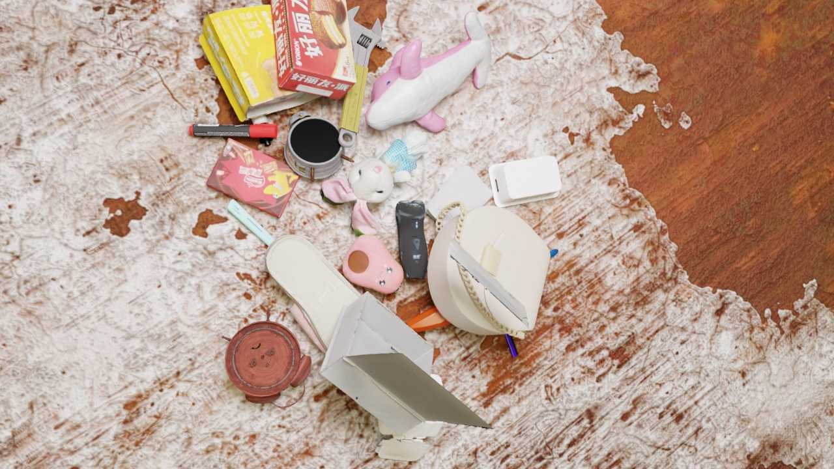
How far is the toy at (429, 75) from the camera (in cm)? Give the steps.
Edges: (475, 12), (370, 127)
Real size ≈ 27.3 cm
Apparent size = sqrt((475 - 370)^2 + (127 - 12)^2) = 156 px
Focal length ≈ 600 px
Distance = focal length * real size / apparent size = 600 * 27.3 / 156 = 105.0 cm
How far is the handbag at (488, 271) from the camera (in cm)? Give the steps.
Edges: (488, 205), (488, 335)
Real size ≈ 22.2 cm
Apparent size = 335 - 205 = 130 px
Distance = focal length * real size / apparent size = 600 * 22.2 / 130 = 102.5 cm
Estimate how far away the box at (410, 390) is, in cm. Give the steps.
Edges: (343, 310), (490, 427)
Real size ≈ 26.2 cm
Apparent size = sqrt((490 - 343)^2 + (427 - 310)^2) = 188 px
Distance = focal length * real size / apparent size = 600 * 26.2 / 188 = 83.6 cm
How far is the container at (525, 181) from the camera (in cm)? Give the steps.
Edges: (491, 187), (559, 174)
Real size ≈ 12.8 cm
Apparent size = sqrt((559 - 491)^2 + (187 - 174)^2) = 69 px
Distance = focal length * real size / apparent size = 600 * 12.8 / 69 = 111.3 cm
